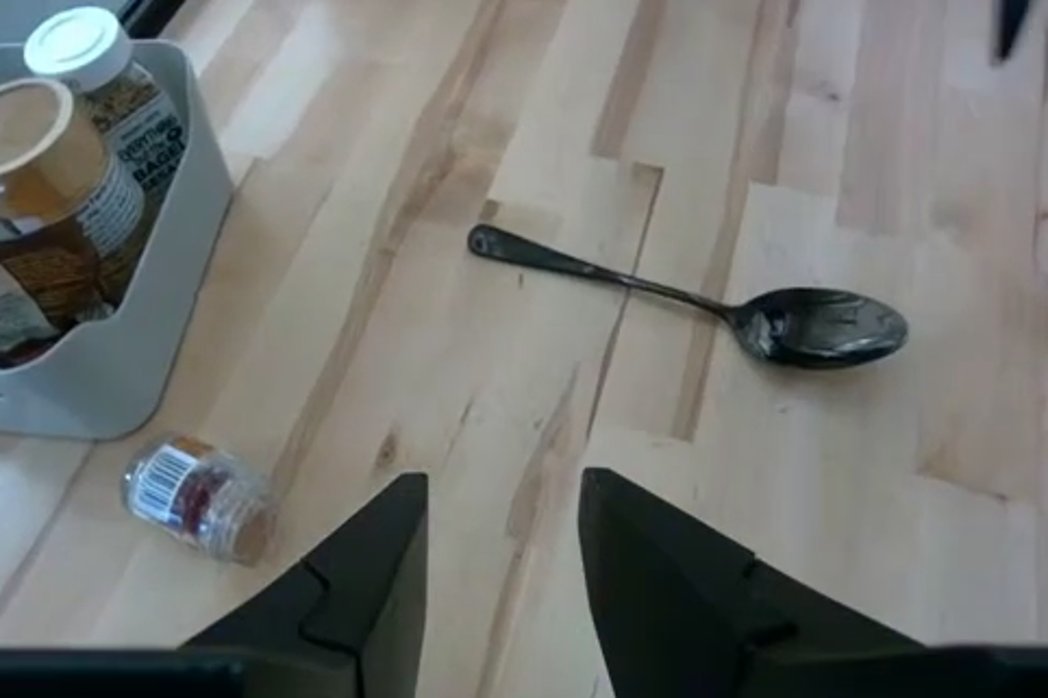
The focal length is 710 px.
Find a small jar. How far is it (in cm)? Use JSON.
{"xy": [196, 494], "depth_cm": 28.2}
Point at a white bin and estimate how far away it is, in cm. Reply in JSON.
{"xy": [155, 305], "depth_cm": 33.4}
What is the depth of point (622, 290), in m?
0.346
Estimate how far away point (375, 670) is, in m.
0.064
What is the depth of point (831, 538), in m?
0.279
